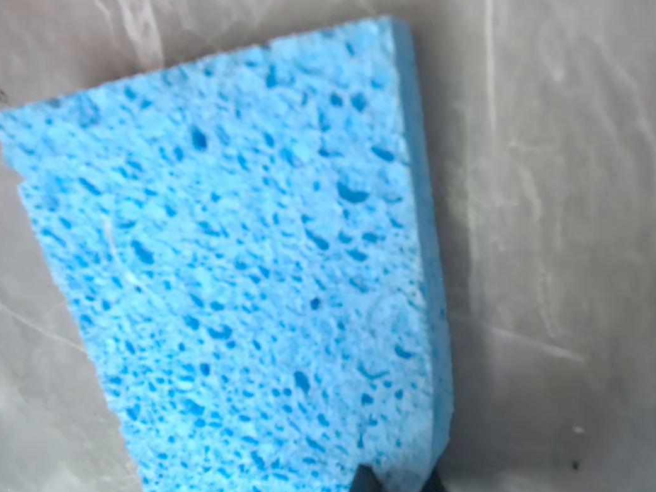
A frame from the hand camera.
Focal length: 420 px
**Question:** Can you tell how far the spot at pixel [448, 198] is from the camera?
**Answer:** around 7.4 centimeters

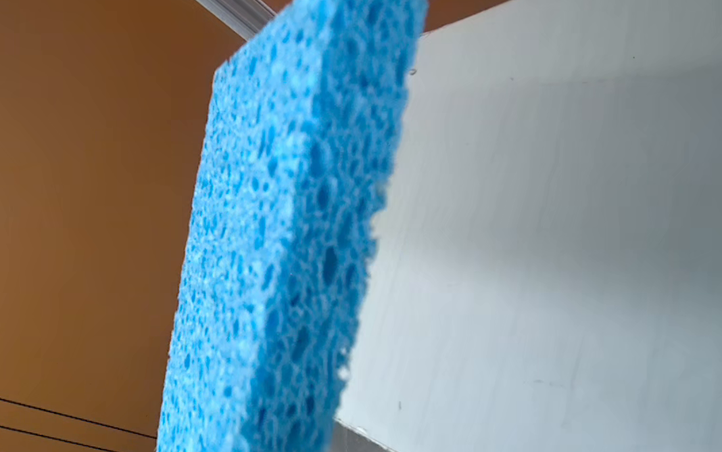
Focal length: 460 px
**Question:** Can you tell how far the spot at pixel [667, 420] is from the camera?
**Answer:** around 14.2 centimeters

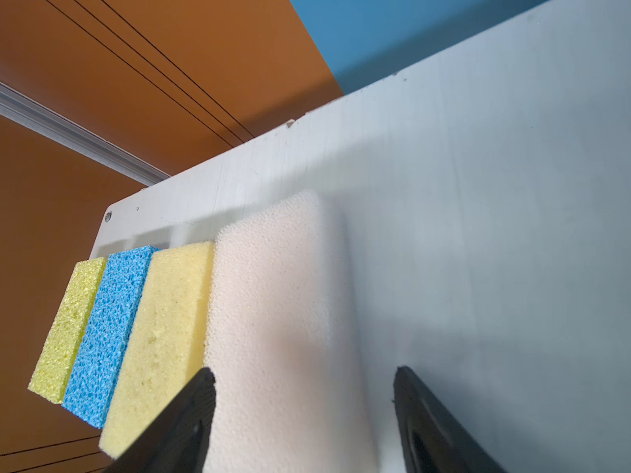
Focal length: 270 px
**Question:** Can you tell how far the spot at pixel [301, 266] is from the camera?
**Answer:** around 11.9 centimeters

